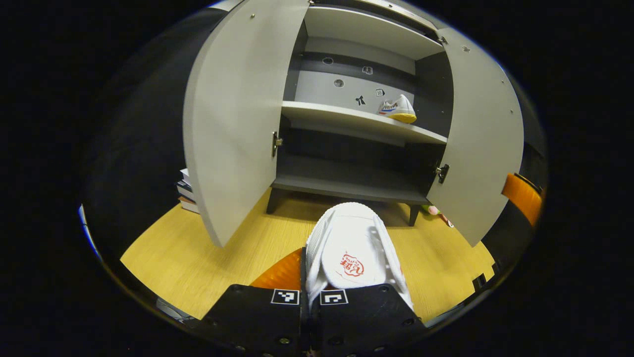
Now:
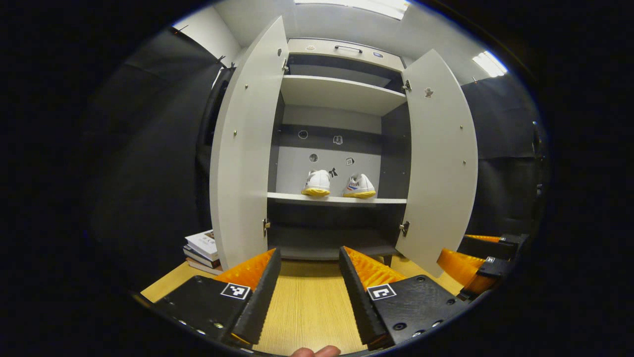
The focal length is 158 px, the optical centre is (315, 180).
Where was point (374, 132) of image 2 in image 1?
[408, 71]
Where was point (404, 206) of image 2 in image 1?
[443, 147]
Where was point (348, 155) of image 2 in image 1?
[379, 87]
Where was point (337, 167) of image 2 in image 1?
[365, 95]
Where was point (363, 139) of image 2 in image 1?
[396, 75]
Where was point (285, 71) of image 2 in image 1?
[311, 4]
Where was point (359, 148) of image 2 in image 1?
[391, 82]
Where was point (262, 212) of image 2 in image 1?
[273, 125]
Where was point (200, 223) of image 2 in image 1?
hidden
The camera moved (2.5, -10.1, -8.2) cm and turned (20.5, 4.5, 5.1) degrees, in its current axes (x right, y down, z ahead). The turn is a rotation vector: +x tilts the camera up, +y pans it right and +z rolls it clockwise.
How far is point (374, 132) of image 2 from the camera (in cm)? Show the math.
Same point in image 1: (408, 71)
Lens distortion: too large to triangulate
Depth ≈ 67.7 cm
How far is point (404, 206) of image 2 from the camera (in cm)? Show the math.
Same point in image 1: (443, 147)
Lens distortion: too large to triangulate
Depth ≈ 46.3 cm
